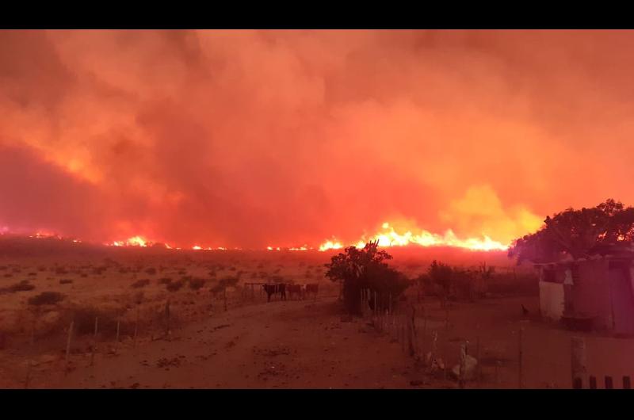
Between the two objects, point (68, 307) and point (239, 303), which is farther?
point (239, 303)

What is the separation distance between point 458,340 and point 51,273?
4555 centimetres

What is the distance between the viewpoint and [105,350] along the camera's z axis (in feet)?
49.5

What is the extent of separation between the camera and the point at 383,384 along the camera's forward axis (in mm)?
11031

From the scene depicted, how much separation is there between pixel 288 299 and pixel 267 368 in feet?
62.7

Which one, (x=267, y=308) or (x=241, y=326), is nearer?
(x=241, y=326)

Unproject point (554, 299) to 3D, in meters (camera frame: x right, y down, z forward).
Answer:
(12.33, 4.63, 21.84)

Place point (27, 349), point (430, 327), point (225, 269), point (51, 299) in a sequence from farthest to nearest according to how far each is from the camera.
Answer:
1. point (225, 269)
2. point (51, 299)
3. point (430, 327)
4. point (27, 349)

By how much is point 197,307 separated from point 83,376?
14044 millimetres

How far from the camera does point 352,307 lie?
24516mm

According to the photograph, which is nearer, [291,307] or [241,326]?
[241,326]

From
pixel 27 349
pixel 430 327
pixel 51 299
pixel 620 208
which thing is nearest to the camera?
pixel 27 349

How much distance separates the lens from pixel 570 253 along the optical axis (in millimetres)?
23188

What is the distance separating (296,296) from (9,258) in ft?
201

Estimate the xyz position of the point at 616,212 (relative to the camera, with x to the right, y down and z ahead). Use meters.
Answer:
(23.51, 0.22, 32.97)

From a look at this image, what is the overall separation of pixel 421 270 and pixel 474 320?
43085mm

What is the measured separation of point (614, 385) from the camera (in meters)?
11.9

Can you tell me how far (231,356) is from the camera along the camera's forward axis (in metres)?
14.6

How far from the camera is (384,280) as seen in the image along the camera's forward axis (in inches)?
1031

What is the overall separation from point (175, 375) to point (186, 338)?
534 centimetres

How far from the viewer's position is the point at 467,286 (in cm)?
3247

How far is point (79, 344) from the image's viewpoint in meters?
15.9

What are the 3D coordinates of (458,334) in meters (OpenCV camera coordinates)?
(6.12, 5.36, 18.19)
